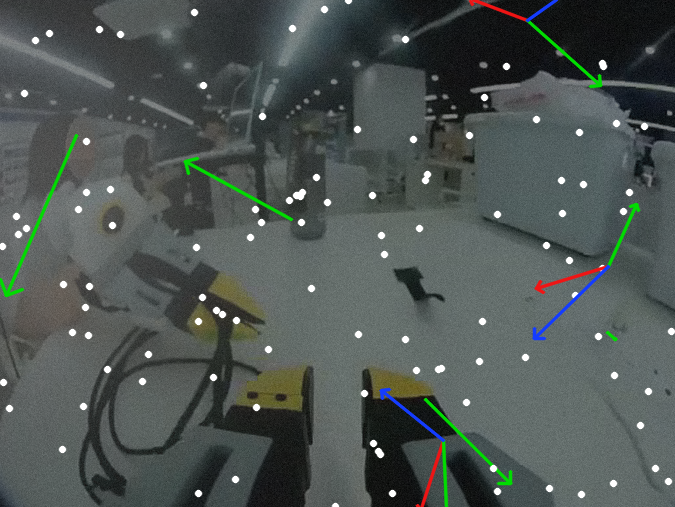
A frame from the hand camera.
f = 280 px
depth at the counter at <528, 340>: 22.0cm
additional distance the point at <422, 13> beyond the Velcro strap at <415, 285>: 224.5cm
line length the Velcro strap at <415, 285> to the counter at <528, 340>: 16.0cm
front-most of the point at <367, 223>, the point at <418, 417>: the point at <418, 417>
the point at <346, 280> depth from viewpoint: 36.8cm
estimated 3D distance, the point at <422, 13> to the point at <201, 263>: 421.6cm
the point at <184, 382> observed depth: 18.6cm
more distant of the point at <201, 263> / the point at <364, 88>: the point at <364, 88>
